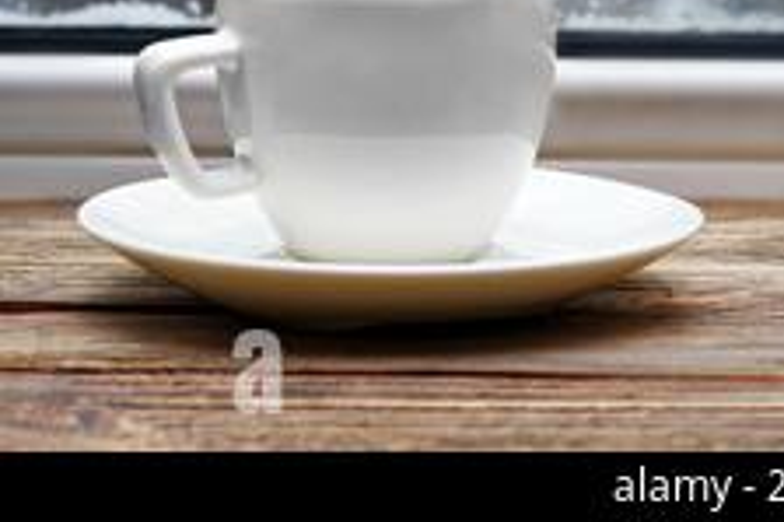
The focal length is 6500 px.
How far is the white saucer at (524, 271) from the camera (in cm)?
154.5
